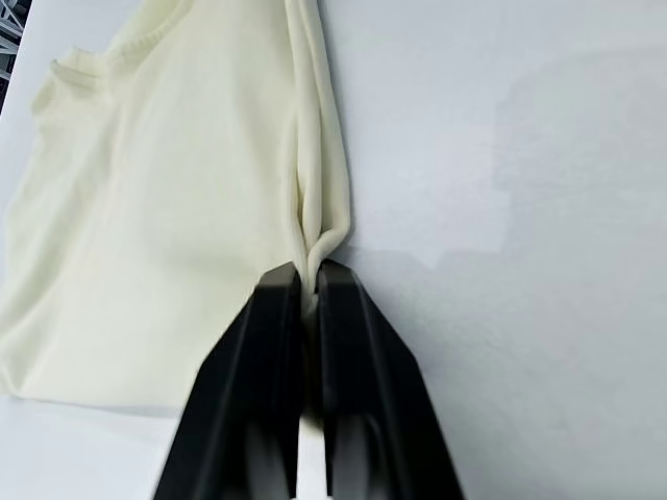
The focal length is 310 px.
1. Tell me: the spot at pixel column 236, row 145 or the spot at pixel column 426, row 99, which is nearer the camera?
the spot at pixel column 426, row 99
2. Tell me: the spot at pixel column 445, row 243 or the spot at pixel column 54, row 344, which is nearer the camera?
the spot at pixel column 445, row 243
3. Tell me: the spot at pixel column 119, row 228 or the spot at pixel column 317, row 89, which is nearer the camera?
the spot at pixel column 317, row 89
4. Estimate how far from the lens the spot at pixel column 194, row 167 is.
approximately 12.8cm
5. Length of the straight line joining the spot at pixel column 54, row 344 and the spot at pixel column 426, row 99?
approximately 22.3cm
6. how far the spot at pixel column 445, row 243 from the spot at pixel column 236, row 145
approximately 8.1cm
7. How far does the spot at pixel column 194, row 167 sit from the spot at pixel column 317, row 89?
approximately 5.9cm
